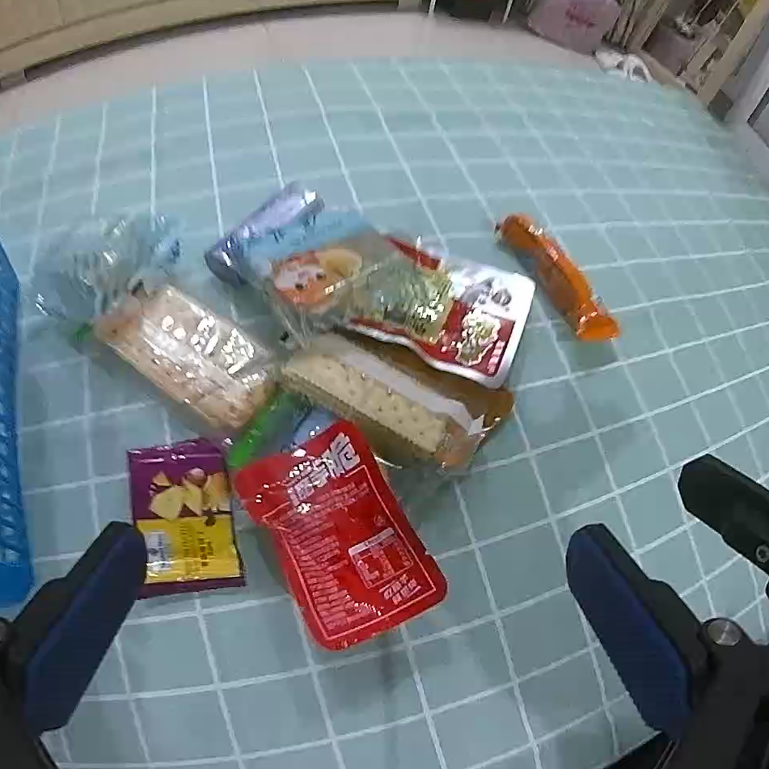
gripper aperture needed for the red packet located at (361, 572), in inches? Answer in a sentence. A grasp on the red packet located at (361, 572) requires a jaw opening of about 2.1 in.
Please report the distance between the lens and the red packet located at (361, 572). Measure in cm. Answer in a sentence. The camera is separated from the red packet located at (361, 572) by 18.3 cm.
